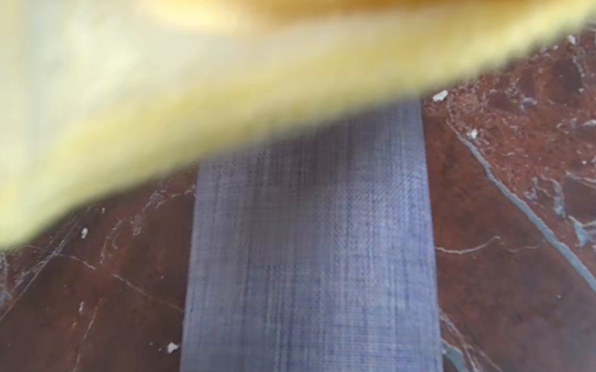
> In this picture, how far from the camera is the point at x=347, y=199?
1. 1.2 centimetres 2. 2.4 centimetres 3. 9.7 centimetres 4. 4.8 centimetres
3
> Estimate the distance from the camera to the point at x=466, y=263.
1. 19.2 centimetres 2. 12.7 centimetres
2
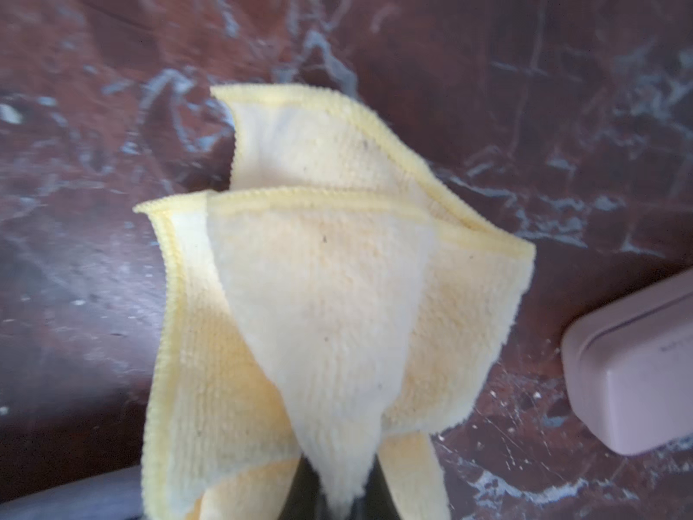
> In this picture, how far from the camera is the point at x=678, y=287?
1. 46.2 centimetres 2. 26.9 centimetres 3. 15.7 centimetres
3
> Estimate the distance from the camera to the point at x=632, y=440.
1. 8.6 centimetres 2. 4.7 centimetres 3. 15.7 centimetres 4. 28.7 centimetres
3
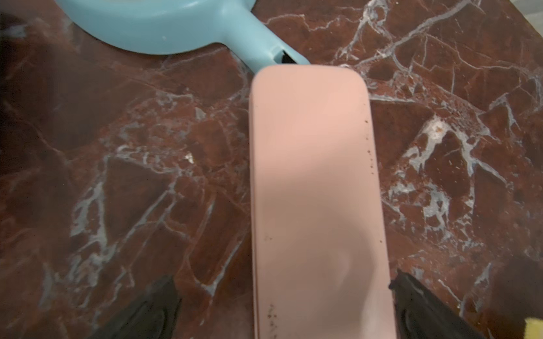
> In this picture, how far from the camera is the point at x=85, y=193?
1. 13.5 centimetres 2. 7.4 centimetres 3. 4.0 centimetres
1
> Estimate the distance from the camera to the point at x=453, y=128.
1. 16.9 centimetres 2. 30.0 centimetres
1
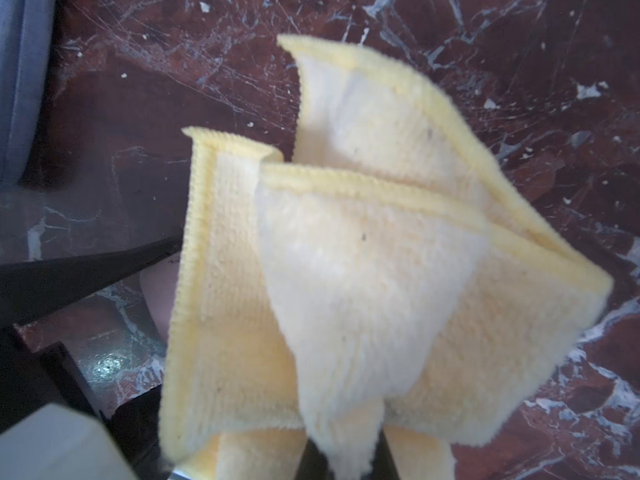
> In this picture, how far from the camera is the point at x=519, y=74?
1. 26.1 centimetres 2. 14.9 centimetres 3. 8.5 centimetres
2
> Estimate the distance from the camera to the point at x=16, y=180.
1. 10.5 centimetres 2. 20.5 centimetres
2
